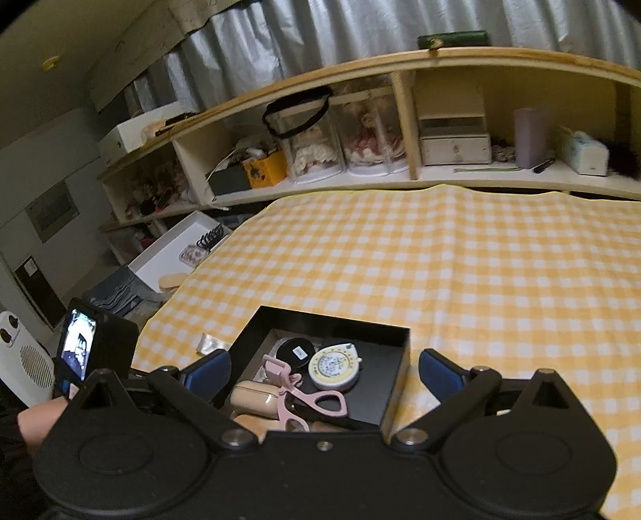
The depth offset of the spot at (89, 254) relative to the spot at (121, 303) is 74 cm.
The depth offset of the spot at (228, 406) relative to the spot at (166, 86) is -66 cm.
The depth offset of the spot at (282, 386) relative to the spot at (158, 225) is -81 cm.
